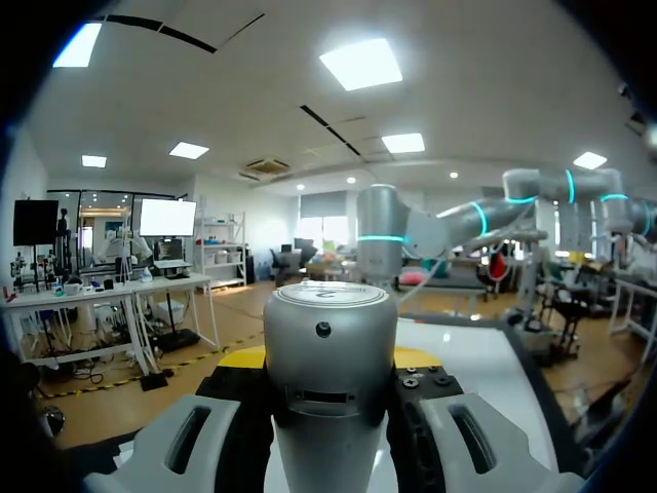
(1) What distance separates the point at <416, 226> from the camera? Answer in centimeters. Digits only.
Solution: 44.8
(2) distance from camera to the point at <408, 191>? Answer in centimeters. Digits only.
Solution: 496.6
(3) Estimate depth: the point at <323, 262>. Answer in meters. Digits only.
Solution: 2.412
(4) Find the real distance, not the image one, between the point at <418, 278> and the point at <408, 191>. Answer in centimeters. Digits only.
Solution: 398.9
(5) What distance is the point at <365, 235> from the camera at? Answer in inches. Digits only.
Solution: 17.2
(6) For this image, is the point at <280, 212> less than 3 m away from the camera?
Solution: no
